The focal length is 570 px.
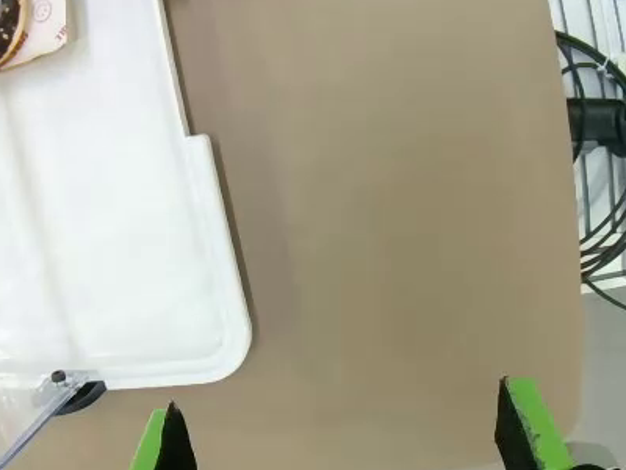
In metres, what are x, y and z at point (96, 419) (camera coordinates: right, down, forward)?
(-0.190, 0.162, 0.457)

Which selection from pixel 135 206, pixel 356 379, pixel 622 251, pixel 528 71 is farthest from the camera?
pixel 622 251

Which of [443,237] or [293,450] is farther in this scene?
[293,450]

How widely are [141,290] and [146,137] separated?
0.115 meters

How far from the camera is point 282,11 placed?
362 mm

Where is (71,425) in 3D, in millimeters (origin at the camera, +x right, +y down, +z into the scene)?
(-218, 173, 462)

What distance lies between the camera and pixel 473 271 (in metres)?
0.401

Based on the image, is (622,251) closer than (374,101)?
No

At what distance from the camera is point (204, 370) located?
0.410m

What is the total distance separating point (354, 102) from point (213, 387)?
0.813 feet

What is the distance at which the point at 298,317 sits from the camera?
1.377 ft

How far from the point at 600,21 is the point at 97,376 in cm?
55.1

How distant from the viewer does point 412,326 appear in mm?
416

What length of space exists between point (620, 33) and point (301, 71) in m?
0.333

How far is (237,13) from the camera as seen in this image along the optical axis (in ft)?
1.195

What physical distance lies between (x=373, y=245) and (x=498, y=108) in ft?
0.427

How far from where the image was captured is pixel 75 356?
42.6 centimetres

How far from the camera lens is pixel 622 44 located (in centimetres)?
47.3

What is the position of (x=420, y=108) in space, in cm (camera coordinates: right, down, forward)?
(7.3, -8.5, 37.4)

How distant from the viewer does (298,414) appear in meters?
0.443

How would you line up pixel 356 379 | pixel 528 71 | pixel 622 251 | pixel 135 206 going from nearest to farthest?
pixel 528 71 → pixel 135 206 → pixel 356 379 → pixel 622 251

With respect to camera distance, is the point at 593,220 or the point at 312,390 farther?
the point at 593,220

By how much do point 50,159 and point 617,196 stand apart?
19.68 inches
